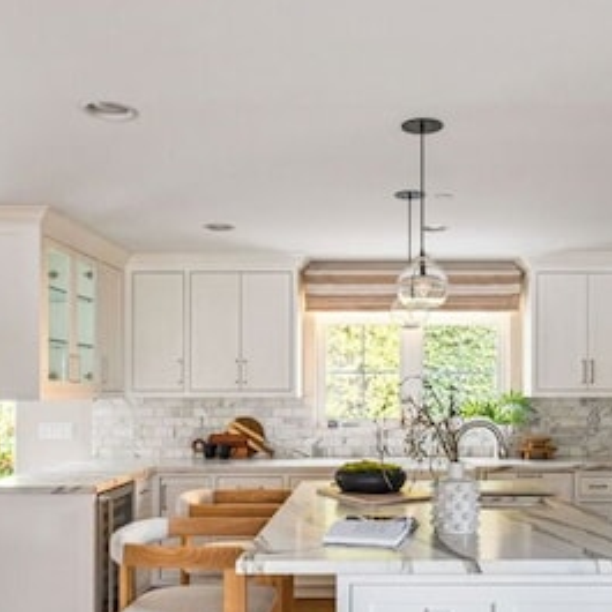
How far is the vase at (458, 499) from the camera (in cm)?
274.6
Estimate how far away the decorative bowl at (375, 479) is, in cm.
375.0
